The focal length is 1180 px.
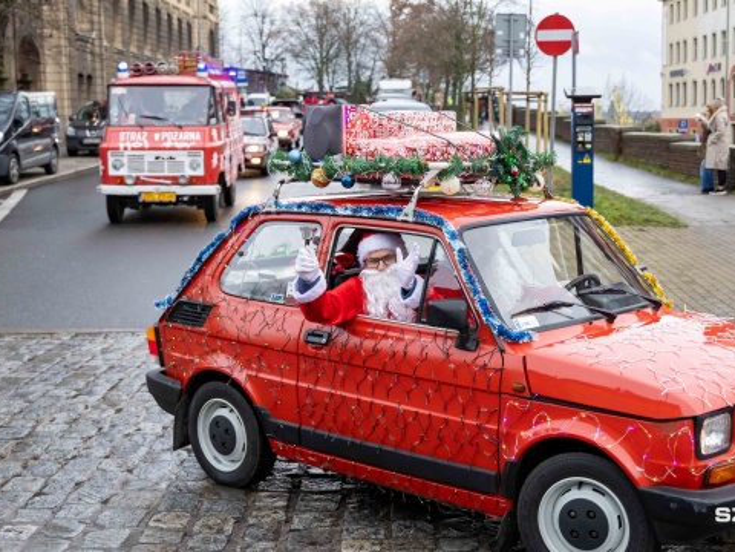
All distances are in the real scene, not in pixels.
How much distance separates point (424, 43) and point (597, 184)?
33103 mm

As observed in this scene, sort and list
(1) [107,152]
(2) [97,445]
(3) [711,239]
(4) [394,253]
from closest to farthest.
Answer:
(4) [394,253] → (2) [97,445] → (3) [711,239] → (1) [107,152]

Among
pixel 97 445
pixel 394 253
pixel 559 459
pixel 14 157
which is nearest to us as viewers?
pixel 559 459

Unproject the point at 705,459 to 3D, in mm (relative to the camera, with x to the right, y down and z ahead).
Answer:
(1333, 722, 4648)

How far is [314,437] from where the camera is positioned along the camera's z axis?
5.99m

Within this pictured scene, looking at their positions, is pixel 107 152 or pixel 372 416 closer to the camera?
pixel 372 416

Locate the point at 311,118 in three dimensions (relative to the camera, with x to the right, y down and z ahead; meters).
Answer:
(-0.32, -0.89, 6.72)

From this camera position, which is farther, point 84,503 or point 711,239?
point 711,239

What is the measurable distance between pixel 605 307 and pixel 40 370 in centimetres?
535

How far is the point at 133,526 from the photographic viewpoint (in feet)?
19.3

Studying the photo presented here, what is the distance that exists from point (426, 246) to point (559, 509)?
143 cm

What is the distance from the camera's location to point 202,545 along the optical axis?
5.60 m

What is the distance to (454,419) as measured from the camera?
210 inches

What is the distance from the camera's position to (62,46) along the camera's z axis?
54155mm

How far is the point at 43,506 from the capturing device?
6.20 m

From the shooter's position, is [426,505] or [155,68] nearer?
[426,505]

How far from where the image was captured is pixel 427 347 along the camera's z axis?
17.9 feet

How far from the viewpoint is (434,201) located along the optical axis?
603 centimetres

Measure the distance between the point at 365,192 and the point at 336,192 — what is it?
399mm

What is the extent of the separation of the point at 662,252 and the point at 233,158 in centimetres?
1032

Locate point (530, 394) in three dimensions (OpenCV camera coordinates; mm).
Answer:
(699, 509, 5050)

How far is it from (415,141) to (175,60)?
62.4ft

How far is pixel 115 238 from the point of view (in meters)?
18.7
